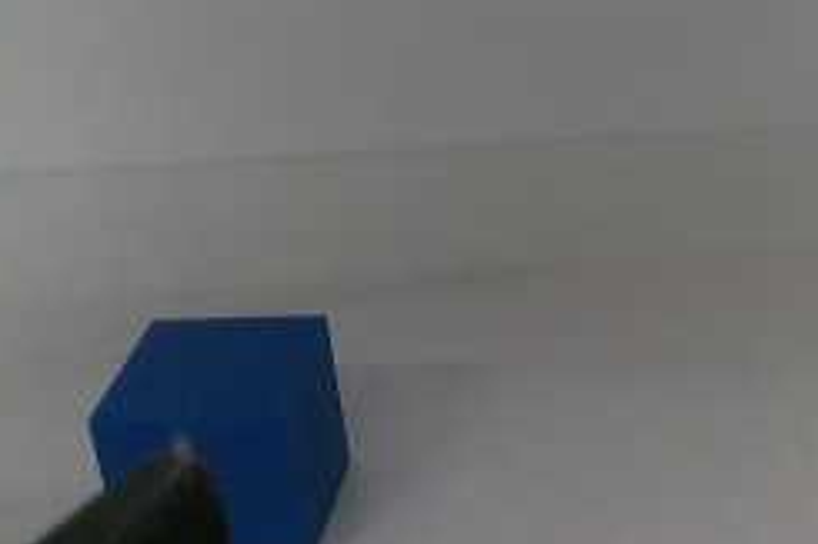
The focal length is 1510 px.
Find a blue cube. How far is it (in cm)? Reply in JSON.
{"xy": [225, 385], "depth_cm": 40.0}
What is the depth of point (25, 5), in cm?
63.9
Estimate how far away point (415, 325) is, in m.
0.52
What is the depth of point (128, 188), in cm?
63.9
